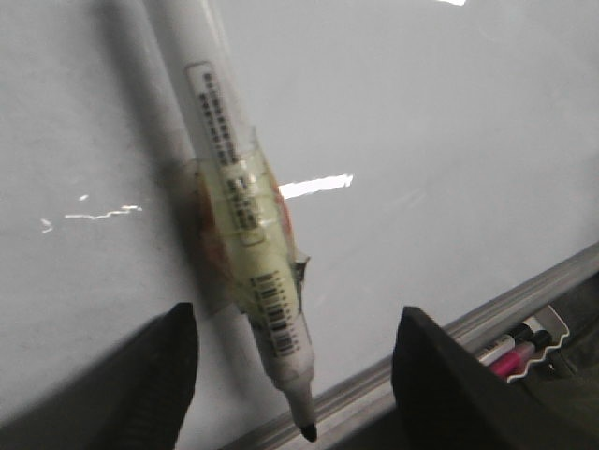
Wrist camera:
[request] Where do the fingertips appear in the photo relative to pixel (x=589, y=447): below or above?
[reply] above
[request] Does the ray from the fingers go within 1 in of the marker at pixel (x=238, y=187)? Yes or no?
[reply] no
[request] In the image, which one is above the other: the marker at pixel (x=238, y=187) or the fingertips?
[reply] the marker at pixel (x=238, y=187)
